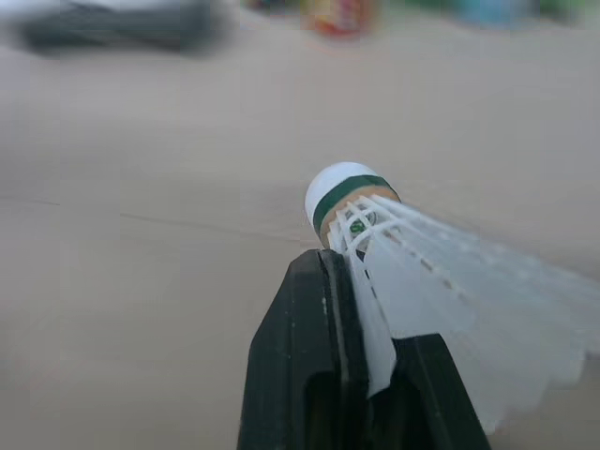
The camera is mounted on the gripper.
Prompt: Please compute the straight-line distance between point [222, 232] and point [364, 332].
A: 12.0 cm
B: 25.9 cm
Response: A

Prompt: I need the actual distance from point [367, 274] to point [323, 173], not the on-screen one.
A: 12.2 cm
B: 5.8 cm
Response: B

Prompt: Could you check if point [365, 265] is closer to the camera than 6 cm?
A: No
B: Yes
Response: A

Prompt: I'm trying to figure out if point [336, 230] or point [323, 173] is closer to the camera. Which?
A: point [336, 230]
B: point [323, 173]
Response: A

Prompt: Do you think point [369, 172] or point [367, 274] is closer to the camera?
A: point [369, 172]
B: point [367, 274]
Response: B

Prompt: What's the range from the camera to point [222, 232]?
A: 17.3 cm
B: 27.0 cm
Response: A

